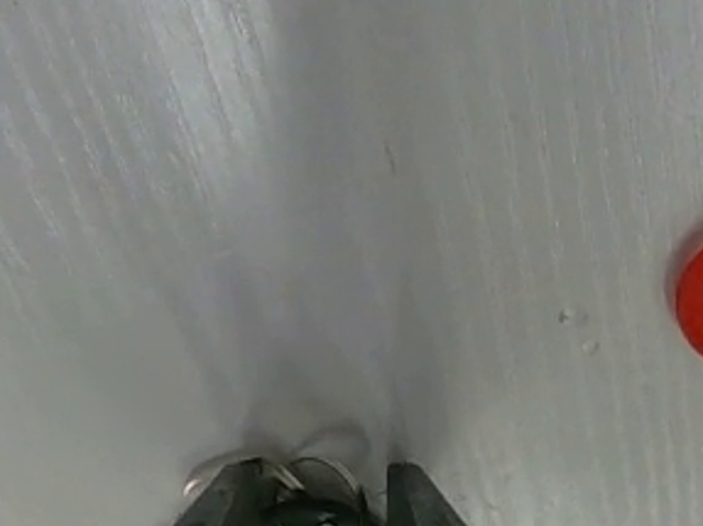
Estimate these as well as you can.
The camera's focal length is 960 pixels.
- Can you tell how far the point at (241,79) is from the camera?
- 12.0 cm
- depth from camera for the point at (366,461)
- 14.5 cm
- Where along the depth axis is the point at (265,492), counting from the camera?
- 14.3 cm
